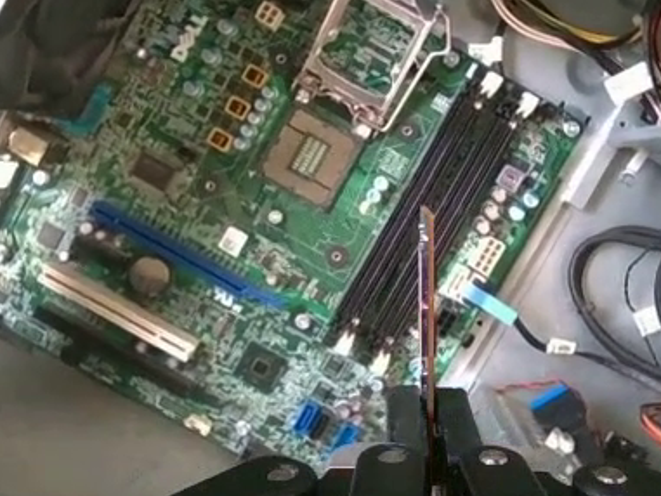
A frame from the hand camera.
The range from the camera to the point at (x=460, y=313) is 361 millimetres.
From the CPU socket at (x=311, y=155) to the point at (x=307, y=176) it is 11 millimetres.
Looking through the camera, the point at (x=307, y=176) is about 356 millimetres away.
Out of the point at (x=477, y=352) and the point at (x=127, y=474), closest to the camera is the point at (x=127, y=474).
The distance from the camera to the CPU socket at (x=311, y=155) comes out to 356 millimetres.
The depth of the point at (x=108, y=411) is 358 millimetres.
The estimated depth of the point at (x=549, y=309) from the camera is 373 millimetres.
